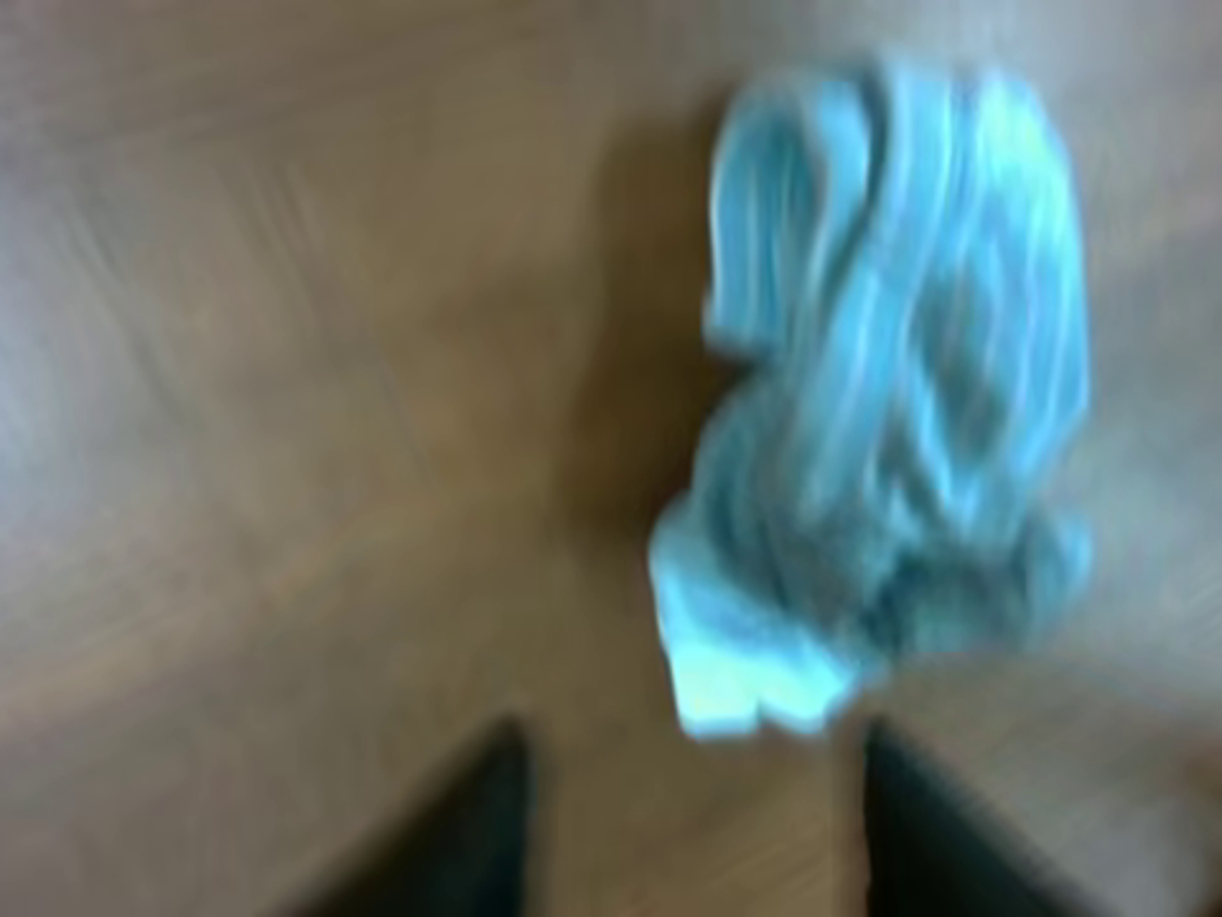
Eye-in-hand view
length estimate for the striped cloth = 0.168m
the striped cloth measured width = 0.089m
